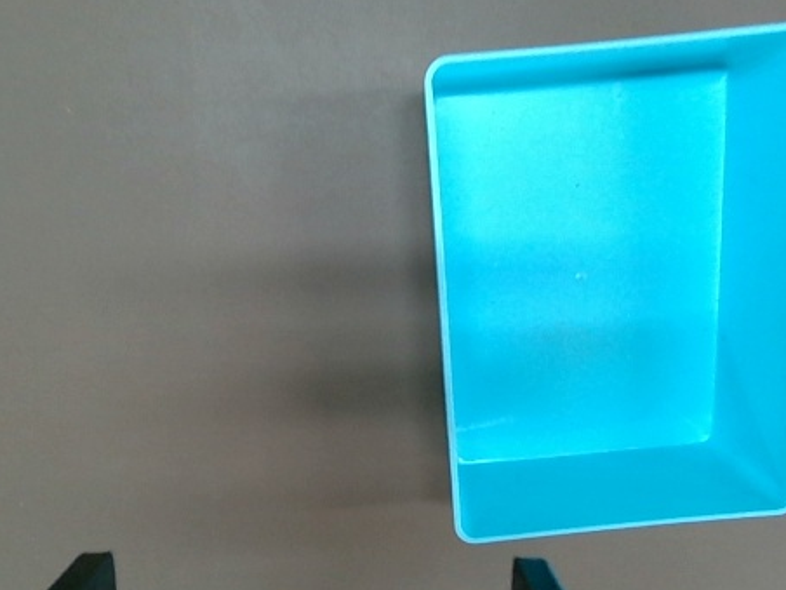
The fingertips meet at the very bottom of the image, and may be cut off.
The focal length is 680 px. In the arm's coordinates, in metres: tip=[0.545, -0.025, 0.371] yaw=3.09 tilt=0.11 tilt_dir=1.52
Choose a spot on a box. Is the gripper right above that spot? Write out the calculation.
Box: pixel (623, 267)
Spot straight below the gripper: (345, 300)
Offset right in the picture ≈ 0.216 m
Offset up in the picture ≈ 0.024 m
Picture right, in the arm's axes = (cos(yaw), sin(yaw)) = (cos(3.09), sin(3.09)) = (-0.999, 0.052)
Picture up, in the arm's axes = (-sin(yaw), cos(yaw)) = (-0.052, -0.999)
Move = offset right · picture right + offset up · picture up = 0.216 · (-0.999, 0.052) + 0.024 · (-0.052, -0.999) = (-0.217, -0.013) m
New position = tip + move = (0.545, -0.025) + (-0.217, -0.013) = (0.328, -0.038) m
Distance to move = √((-0.217)² + (-0.013)²) = 0.217 m
Lined up (within 0.02 m)? 0.217 ≥ 0.02, so no
